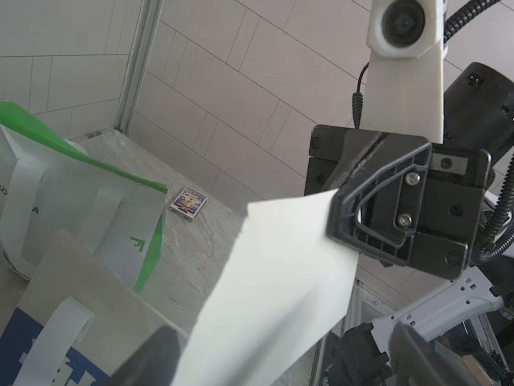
> How far left or right of the fingertips is the green-and-white bag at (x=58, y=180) (cm)? Reply in plain English.
Probably 26.0 centimeters left.
> How far forward, along the gripper's axis, is the green-and-white bag from the tips of the jaws (cm)? Reply in plain English.
Roughly 23.2 centimeters.
